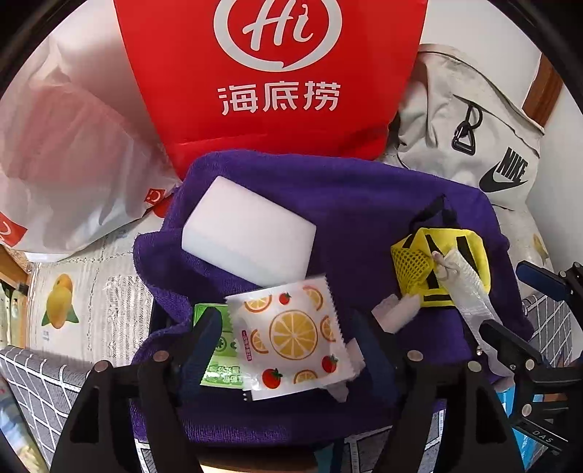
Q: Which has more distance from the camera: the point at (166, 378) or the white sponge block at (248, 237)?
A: the white sponge block at (248, 237)
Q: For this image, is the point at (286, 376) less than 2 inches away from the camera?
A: no
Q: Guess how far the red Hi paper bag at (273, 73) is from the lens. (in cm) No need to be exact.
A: 13 centimetres
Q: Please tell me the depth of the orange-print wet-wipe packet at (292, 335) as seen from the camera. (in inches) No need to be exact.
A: 5 inches
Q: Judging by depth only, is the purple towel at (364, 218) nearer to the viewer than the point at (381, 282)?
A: no
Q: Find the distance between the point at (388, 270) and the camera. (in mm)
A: 177 millimetres
